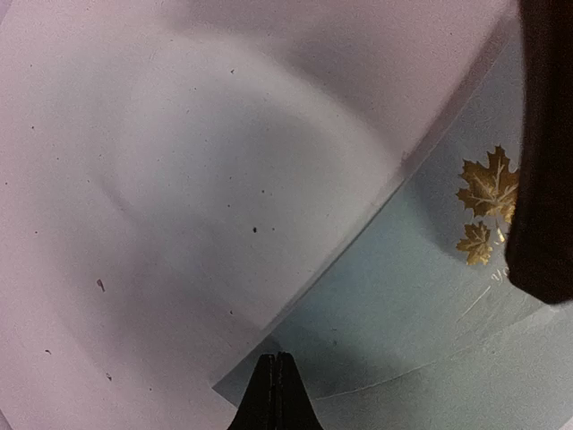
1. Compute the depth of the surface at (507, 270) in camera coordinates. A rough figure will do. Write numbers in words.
Three inches.
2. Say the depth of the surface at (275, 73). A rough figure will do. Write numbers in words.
Four inches.
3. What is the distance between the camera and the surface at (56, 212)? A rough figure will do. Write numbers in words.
Five inches.
